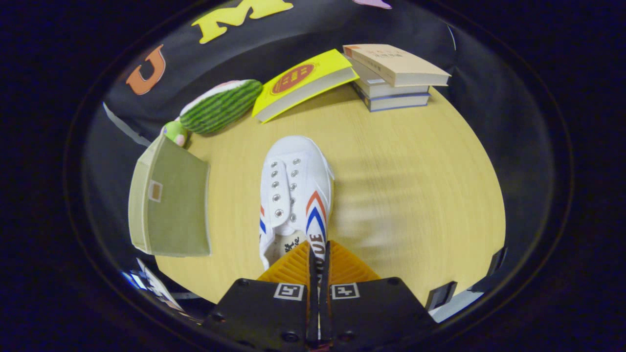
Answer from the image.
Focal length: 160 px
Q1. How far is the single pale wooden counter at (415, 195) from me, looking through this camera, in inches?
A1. 8.6 in

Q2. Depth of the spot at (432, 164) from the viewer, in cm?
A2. 23.1 cm

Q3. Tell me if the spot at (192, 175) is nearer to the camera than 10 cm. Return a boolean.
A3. False

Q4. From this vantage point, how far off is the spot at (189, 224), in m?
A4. 0.233 m

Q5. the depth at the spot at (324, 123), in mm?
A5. 314 mm

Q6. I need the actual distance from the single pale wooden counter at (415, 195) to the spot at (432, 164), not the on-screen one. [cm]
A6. 8.3 cm

